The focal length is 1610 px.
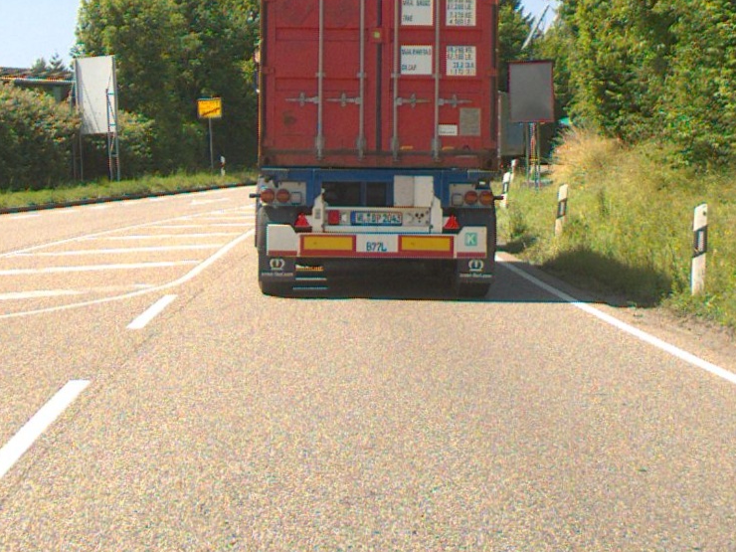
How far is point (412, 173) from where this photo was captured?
19.5 meters

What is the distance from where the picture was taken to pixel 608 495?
737 centimetres

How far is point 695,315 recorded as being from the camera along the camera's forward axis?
1531cm

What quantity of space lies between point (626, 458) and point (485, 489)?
1.12m

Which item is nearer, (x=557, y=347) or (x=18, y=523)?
(x=18, y=523)

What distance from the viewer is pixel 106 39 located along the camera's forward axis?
59.9 metres

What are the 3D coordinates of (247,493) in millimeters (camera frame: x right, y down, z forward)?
(-542, 926, 7258)

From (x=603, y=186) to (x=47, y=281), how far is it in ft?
64.0

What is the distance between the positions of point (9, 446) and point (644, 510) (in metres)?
3.25

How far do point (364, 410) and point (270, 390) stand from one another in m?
0.88

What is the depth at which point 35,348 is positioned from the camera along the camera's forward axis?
12.1 meters

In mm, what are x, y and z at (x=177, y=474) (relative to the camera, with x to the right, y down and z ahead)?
(-905, 895, 7656)

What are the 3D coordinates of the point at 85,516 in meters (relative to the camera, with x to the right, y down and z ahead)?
(-1.18, 0.95, 6.74)

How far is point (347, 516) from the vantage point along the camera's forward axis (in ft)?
22.5

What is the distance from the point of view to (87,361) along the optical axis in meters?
11.4

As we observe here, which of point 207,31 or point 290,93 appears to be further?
point 207,31

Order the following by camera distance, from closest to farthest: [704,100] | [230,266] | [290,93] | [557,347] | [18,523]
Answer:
[18,523] → [557,347] → [290,93] → [230,266] → [704,100]

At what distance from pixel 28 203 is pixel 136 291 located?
72.6 feet

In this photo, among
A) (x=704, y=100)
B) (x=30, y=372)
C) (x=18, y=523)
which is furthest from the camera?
(x=704, y=100)

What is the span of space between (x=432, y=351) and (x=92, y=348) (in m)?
2.58

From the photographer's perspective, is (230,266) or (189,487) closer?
(189,487)

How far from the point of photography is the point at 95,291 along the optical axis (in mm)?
16894

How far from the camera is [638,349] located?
12588 mm
